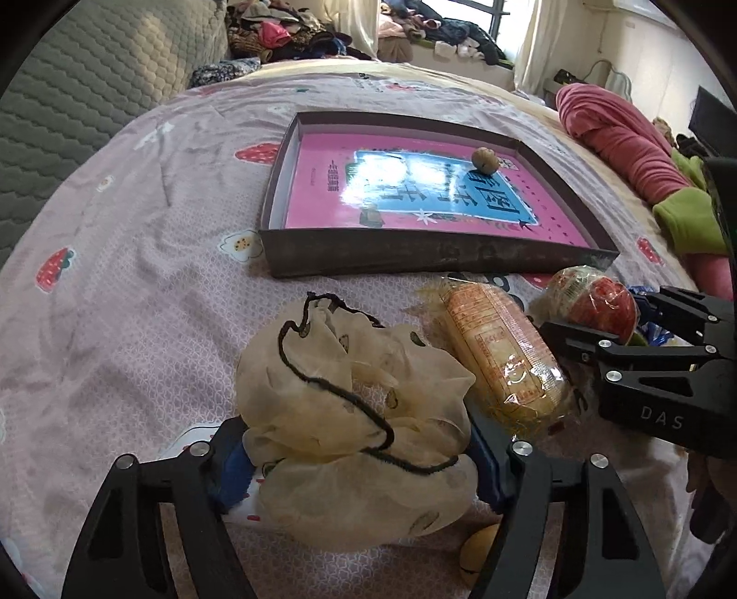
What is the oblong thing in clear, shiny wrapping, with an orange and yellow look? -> It looks like a packaged snack, such as a small bread or cake, in a clear plastic wrapper.
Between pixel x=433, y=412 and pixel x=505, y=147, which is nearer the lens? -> Pixel x=433, y=412
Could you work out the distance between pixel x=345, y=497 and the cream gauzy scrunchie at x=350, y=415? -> 23 millimeters
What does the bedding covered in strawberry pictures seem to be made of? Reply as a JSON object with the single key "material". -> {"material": "fabric"}
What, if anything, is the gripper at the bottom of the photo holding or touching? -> It is holding a cream, gauzy scrunchie with black trim between its jaws.
